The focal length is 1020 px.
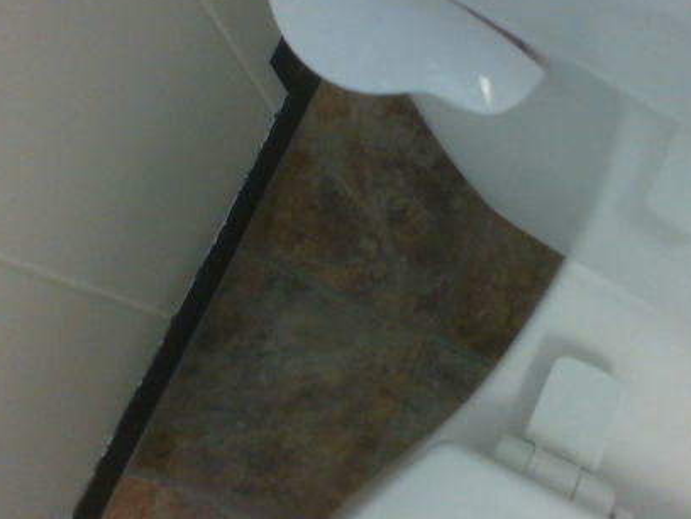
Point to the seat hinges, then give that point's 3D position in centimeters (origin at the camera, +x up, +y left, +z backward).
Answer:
[566,436], at (-8.4, -10.4, -48.4)

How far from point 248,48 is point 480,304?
12.18 inches

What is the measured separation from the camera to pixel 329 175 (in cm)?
92.5

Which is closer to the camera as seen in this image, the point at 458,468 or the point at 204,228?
the point at 458,468

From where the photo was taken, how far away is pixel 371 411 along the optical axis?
2.916ft

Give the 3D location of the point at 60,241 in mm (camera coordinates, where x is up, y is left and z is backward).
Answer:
(11, 165, -611)

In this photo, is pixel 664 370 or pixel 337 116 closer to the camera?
pixel 664 370

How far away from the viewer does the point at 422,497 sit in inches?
17.57

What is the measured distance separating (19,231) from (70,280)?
81 millimetres

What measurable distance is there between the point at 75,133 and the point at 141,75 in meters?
0.06

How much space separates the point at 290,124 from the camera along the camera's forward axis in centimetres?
90.2

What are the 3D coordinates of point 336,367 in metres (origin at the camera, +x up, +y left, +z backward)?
(-0.093, 0.008, -0.898)

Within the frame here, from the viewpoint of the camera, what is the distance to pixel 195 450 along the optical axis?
2.950ft

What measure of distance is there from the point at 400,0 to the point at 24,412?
0.49 m

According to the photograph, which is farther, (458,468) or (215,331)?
(215,331)

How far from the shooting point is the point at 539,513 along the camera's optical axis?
0.44 metres

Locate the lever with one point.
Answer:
[386,36]

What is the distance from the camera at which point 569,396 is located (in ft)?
1.61

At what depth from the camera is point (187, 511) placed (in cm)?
89.3
